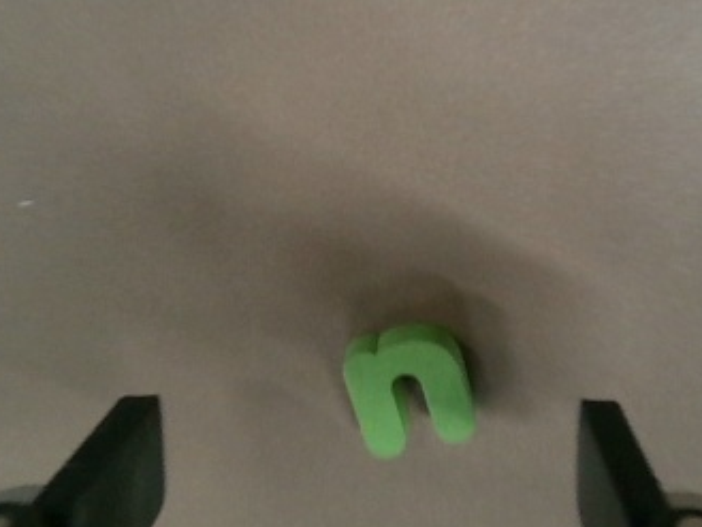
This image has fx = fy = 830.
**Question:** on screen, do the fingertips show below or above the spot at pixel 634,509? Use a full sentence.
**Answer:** In the image, the fingertips are above the spot at pixel 634,509.

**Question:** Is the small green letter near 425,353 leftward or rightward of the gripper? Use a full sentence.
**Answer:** Measured against the claw, the small green letter near 425,353 lies right.

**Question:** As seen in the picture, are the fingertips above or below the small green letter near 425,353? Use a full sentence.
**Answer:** In the picture, the fingertips are below the small green letter near 425,353.

